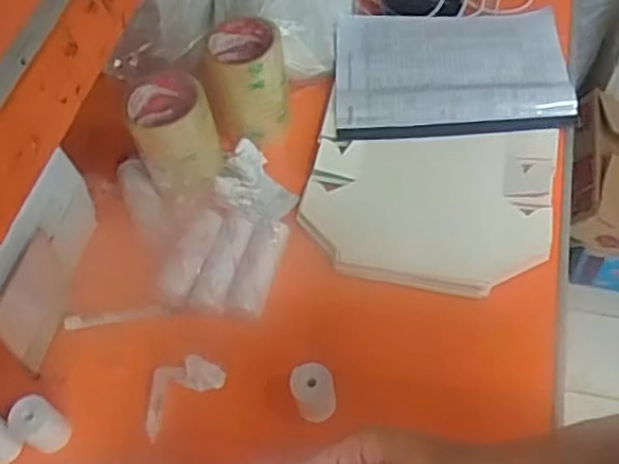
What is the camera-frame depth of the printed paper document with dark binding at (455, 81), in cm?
84.9
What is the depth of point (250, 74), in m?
0.759
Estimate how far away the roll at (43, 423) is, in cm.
63.4
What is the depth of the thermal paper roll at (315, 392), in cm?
63.1
